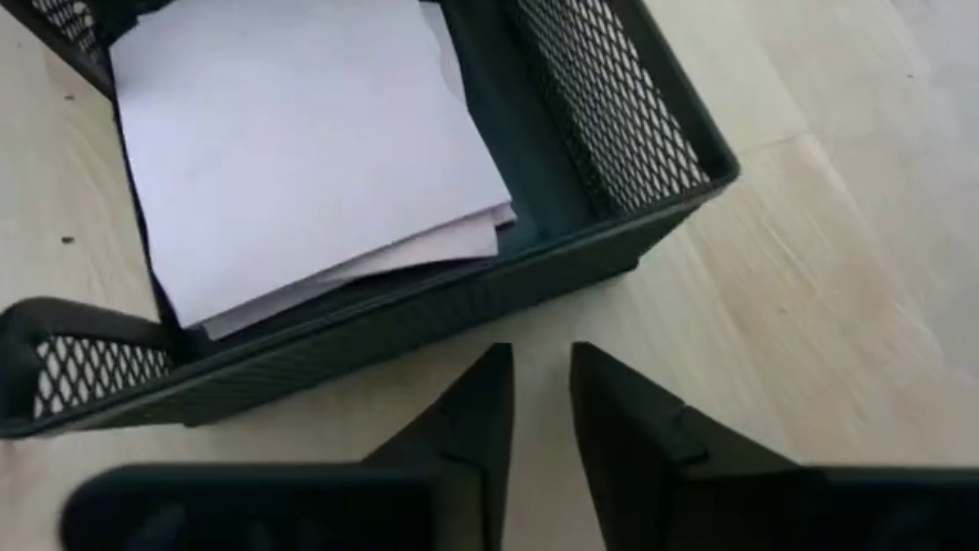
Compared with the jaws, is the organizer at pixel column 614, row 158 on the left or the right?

right

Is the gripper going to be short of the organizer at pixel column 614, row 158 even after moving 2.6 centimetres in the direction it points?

no

